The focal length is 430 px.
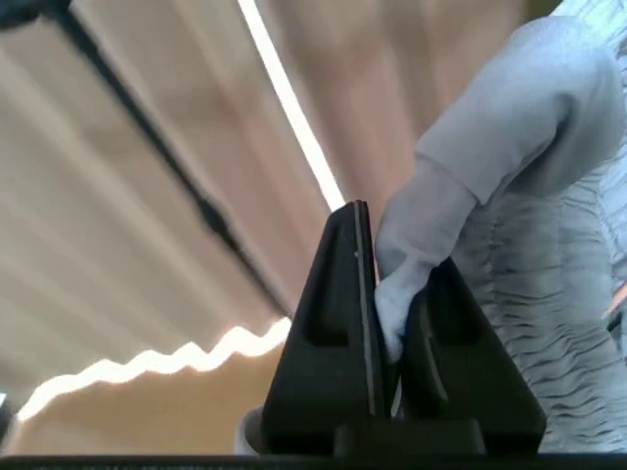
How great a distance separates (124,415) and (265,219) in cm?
94.3

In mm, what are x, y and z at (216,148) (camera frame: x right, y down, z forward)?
(-192, -173, 867)

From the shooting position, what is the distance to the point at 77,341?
139.4cm

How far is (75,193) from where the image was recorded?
0.95 m

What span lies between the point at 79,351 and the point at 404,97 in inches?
51.64

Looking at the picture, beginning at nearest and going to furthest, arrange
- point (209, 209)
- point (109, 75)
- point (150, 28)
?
point (109, 75), point (209, 209), point (150, 28)

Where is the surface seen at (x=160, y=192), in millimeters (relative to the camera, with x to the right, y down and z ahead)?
(-327, -92, 943)

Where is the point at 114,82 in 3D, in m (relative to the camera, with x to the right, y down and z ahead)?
(-0.194, -0.149, 0.433)

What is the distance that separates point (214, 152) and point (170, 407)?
3.153 feet

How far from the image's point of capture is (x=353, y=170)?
2.923ft

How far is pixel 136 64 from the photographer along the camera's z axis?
2.382 feet

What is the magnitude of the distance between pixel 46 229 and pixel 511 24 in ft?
3.40

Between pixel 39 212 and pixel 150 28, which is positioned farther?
pixel 39 212

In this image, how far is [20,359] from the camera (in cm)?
147.2

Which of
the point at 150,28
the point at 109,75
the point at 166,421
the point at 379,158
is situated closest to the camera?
the point at 109,75

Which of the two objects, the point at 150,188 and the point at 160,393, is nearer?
the point at 150,188

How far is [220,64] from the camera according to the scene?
750mm

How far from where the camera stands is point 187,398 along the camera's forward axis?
1.43 m

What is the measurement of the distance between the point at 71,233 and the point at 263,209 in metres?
0.45

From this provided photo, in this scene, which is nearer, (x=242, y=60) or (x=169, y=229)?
(x=242, y=60)

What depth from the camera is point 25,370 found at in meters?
1.53

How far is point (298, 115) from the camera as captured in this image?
2.545 ft

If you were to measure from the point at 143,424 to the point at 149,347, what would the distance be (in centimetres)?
24.9
